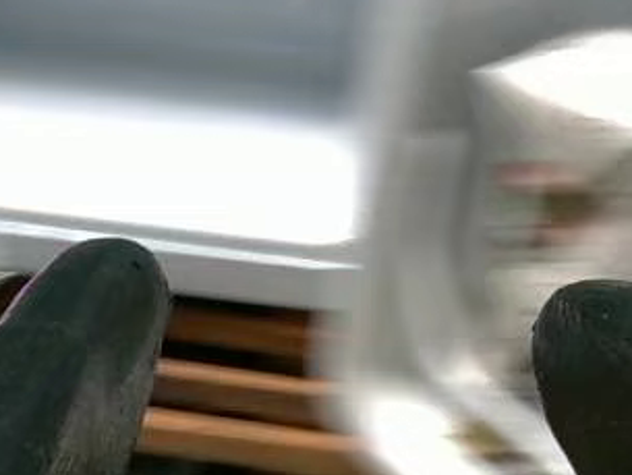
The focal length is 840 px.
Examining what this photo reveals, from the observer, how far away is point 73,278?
84 mm

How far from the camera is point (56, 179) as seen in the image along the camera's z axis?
382 millimetres

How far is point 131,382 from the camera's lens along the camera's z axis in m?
0.09

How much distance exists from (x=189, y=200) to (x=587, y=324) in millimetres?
311

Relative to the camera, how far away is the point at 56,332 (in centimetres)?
7.3

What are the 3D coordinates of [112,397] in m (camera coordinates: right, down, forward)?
(-0.019, 0.015, 0.079)

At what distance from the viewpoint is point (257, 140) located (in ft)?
1.46

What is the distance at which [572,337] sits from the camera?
9.1cm

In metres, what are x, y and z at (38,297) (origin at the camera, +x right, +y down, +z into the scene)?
(-0.027, 0.006, 0.080)

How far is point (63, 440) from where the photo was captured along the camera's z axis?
0.06 m

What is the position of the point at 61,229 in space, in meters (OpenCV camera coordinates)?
(-0.112, -0.004, 0.361)

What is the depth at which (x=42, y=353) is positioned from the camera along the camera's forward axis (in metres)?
0.07

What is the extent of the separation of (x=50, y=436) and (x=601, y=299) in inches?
2.33

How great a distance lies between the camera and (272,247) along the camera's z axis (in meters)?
0.36
